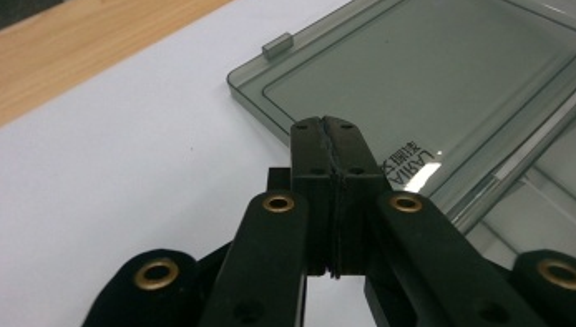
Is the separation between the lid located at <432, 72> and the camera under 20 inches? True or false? true
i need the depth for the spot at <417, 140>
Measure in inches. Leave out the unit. 7.7
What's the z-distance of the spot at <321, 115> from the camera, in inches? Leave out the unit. 7.9
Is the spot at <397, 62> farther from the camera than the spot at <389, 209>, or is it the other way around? spot at <397, 62>
